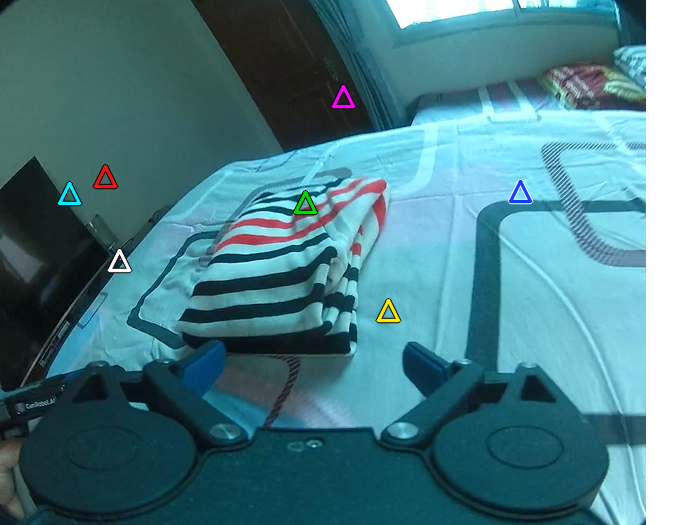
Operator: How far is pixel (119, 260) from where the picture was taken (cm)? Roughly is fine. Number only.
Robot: 133
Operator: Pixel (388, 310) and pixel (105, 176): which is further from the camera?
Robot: pixel (105, 176)
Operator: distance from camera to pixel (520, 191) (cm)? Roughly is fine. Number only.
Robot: 29
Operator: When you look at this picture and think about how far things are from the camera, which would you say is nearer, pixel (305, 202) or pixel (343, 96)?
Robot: pixel (305, 202)
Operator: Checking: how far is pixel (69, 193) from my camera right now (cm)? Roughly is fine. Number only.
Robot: 115
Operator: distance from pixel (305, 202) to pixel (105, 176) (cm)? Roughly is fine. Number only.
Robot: 156
